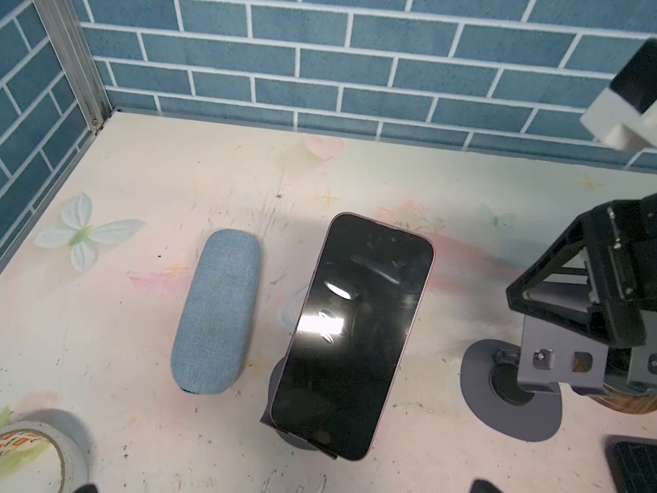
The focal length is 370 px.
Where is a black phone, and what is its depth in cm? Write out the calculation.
Location: (353, 332)
Endpoints: (298, 318), (400, 355)
Size in the image = √((400 − 298)² + (355 − 318)²) = 109 px
True size ≈ 7.1 cm
Distance = focal length × true size ÷ size in the image = 370 × 7.1 ÷ 109 = 24.1 cm
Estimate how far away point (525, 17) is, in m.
0.399
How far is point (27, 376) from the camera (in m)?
0.330
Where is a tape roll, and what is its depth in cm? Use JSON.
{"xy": [9, 488], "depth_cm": 28.2}
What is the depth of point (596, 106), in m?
0.199
